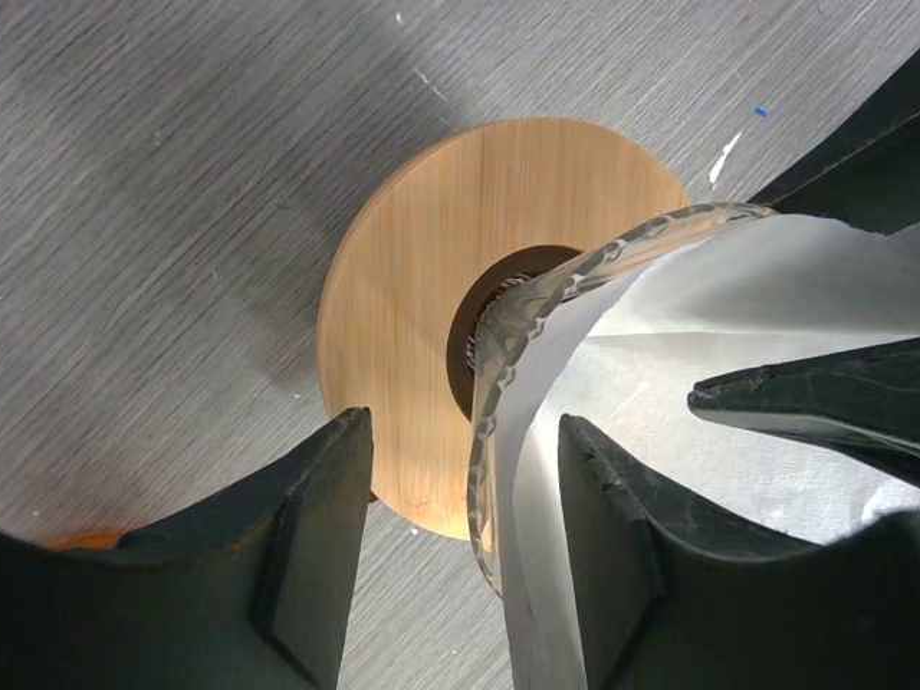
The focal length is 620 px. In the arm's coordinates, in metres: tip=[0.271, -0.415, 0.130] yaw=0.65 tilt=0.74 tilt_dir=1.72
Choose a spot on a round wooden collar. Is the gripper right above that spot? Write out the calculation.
Round wooden collar: pixel (521, 193)
Spot straight below the gripper: (440, 404)
Error right in the image ≈ 0.021 m
Error up in the image ≈ 0.053 m
Image right, in the arm's axes = (cos(yaw), sin(yaw)) = (cos(0.65), sin(0.65)) = (0.796, 0.605)
Image up, in the arm's axes = (-sin(yaw), cos(yaw)) = (-0.605, 0.796)
Move = error right × image right + error up × image up = 0.021 × (0.796, 0.605) + 0.053 × (-0.605, 0.796) = (-0.015, 0.055) m
New position = tip + move = (0.271, -0.415) + (-0.015, 0.055) = (0.256, -0.360) m
Length of the move = √((-0.015)² + 0.055²) = 0.057 m
Lined up (within 0.02 m)? 0.057 ≥ 0.02, so no
